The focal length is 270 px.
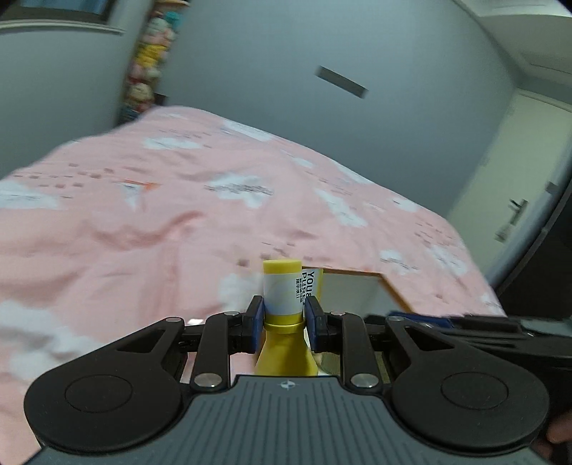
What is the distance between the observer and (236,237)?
18.77 inches

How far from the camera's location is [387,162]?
2.191m

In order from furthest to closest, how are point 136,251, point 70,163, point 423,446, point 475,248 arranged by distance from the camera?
point 475,248
point 70,163
point 136,251
point 423,446

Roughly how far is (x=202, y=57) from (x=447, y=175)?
244.4 centimetres

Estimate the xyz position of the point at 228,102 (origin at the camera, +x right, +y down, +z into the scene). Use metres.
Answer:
(-0.469, -1.092, 1.876)

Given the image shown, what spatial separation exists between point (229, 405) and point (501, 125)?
3163mm

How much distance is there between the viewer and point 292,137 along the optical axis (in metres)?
2.068

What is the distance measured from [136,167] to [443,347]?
26.16 inches

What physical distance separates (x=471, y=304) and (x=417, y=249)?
0.973ft

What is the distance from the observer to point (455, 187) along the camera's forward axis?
2.318 meters

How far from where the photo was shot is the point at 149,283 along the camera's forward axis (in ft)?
1.060

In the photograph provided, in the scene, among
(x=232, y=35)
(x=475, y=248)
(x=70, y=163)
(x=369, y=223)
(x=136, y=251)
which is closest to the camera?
(x=136, y=251)

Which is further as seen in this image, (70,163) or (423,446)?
(70,163)

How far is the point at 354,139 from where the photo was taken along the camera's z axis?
2.082 metres

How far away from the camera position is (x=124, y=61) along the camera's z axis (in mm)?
1339

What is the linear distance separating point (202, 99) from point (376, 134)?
1.464 metres

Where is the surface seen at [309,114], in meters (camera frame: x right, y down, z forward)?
(0.168, -1.004, 1.967)

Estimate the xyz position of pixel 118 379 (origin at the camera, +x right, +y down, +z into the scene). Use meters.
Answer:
(-0.044, 0.036, 0.052)

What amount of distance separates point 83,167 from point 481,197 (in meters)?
2.874

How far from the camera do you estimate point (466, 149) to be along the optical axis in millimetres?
2094

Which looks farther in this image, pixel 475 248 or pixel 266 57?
pixel 475 248

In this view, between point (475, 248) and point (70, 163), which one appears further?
point (475, 248)

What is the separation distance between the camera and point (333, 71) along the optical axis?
1766mm
